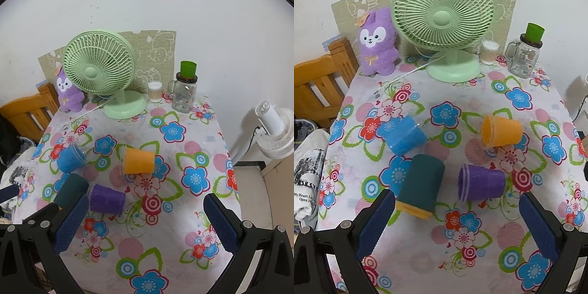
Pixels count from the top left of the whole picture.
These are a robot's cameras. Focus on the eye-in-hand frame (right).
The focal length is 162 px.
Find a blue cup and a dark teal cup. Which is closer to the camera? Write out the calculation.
Blue cup: pixel (404, 136), depth ≈ 29.4 cm
Dark teal cup: pixel (421, 189), depth ≈ 25.4 cm
Depths: 25.4 < 29.4
Closer: dark teal cup
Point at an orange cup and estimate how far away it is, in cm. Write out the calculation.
Location: (502, 130)
Opposite edges: (501, 116), (501, 146)
Size in the image = 146 − 116 = 30 px
Actual size ≈ 6.1 cm
Distance = focal length × actual size / size in the image = 162 × 6.1 / 30 = 32.9 cm
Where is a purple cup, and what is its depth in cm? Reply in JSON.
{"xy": [481, 182], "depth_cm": 25.1}
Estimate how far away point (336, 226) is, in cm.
24.9
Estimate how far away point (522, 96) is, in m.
0.434
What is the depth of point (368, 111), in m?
0.388
